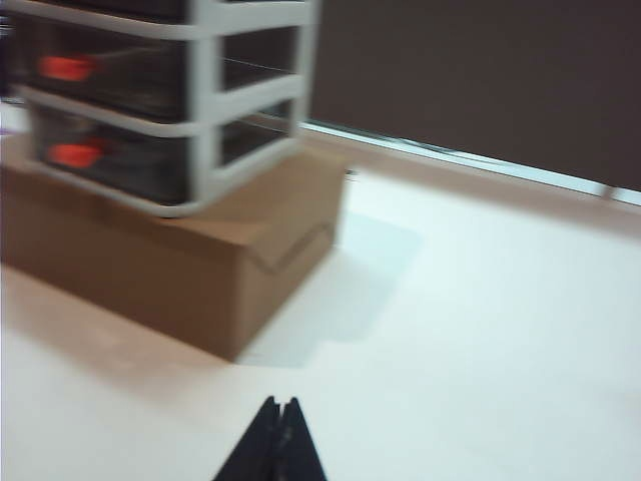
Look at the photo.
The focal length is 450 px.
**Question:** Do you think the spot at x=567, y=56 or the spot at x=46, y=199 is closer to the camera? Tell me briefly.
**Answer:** Pretty sure it's the spot at x=46, y=199.

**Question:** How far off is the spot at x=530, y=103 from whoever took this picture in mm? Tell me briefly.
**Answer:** Depth: 576 mm.

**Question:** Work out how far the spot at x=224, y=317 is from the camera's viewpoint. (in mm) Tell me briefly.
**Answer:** The camera is 280 mm from the spot at x=224, y=317.

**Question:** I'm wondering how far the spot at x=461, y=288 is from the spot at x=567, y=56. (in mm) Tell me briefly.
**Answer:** Close to 335 mm.

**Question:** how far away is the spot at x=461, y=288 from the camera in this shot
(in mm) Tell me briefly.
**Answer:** 397 mm or so.

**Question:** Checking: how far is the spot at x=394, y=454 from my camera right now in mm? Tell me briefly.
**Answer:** It's roughly 254 mm from the lens.

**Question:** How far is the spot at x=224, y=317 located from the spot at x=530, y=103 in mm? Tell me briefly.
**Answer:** ~487 mm

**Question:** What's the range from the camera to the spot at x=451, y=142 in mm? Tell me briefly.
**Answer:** 639 mm from the camera.

